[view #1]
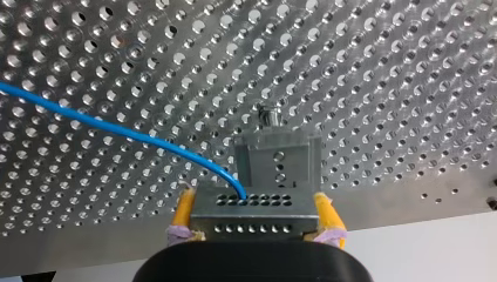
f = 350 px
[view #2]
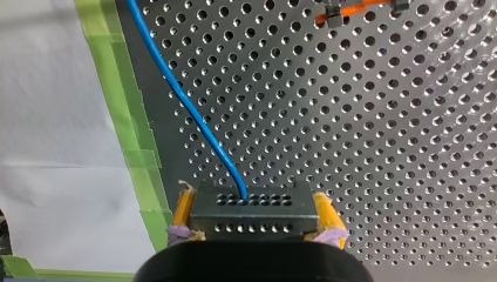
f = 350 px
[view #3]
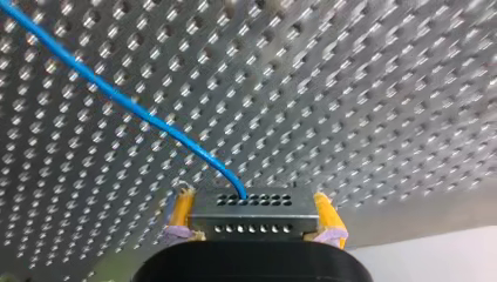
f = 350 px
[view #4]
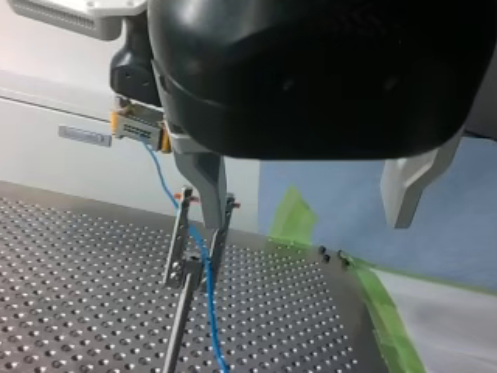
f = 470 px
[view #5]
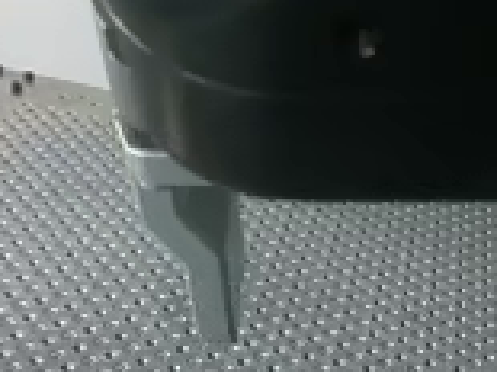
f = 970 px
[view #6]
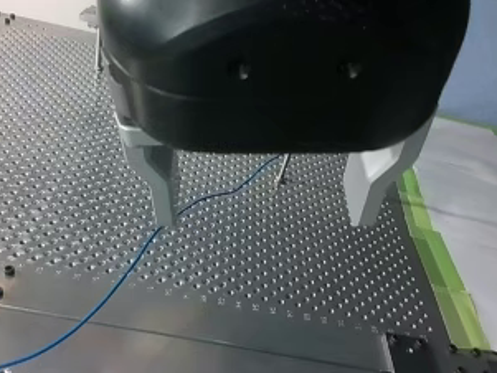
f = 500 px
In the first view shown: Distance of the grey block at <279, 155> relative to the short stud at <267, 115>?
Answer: Taking depth into account, the short stud at <267, 115> and the grey block at <279, 155> are 11.1 centimetres apart.
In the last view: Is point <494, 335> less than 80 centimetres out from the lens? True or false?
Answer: true
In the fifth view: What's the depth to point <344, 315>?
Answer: Judging by eye, point <344, 315> is 67.3 centimetres from the camera.
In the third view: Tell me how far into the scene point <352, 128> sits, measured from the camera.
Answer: The depth of point <352, 128> is 27.1 centimetres.
